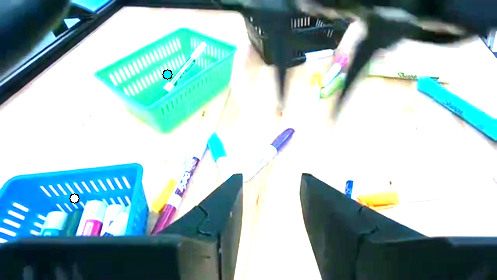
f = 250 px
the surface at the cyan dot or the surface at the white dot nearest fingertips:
The surface at the white dot.
